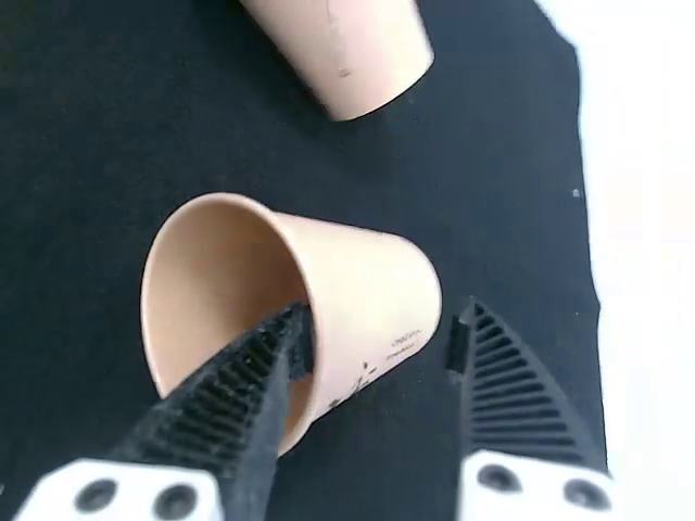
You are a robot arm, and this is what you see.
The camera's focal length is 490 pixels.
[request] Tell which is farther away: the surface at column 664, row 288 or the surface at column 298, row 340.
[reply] The surface at column 664, row 288, by depth.
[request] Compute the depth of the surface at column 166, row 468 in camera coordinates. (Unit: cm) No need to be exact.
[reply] 8 cm or so.
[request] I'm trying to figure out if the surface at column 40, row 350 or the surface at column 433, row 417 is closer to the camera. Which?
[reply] The surface at column 40, row 350 is closest.
